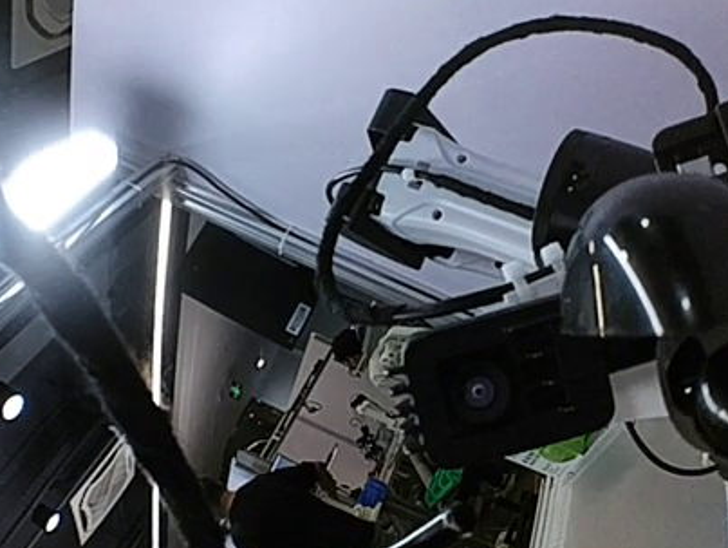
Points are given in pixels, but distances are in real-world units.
**Question:** So how far is point 405,501 from point 318,518? Tell me briefly.
**Answer:** distance from point 405,501 to point 318,518 is roughly 0.95 meters

**Question:** Let me know the depth of point 318,518. Use a full sentence.
**Answer:** The estimated depth of point 318,518 from the camera is 2.74 meters.

**Question:** How far off is point 492,179 from point 293,118? Tell me briefly.
**Answer:** The 3D distance between point 293,118 and point 492,179 comes to 0.45 meters.

**Question:** Depth reading at point 405,501? Tell me briefly.
**Answer:** From the lens, point 405,501 is about 3.54 meters away.

**Question:** In this photo, does point 0,447 lie less than 5 meters from the point the shot was taken from? True or false?
**Answer:** True

